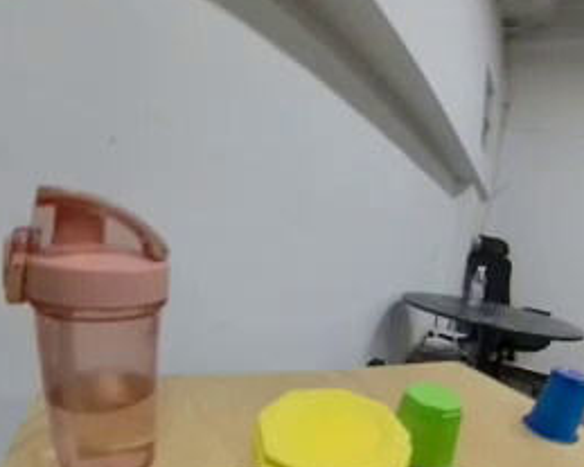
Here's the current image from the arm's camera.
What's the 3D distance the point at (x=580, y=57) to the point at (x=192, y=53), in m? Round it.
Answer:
3.30 m
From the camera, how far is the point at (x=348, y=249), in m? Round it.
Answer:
1.08 m
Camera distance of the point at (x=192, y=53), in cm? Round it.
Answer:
58 cm
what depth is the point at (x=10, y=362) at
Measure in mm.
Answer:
366 mm
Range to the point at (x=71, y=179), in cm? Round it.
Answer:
44 cm
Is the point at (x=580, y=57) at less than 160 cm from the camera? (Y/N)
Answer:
N
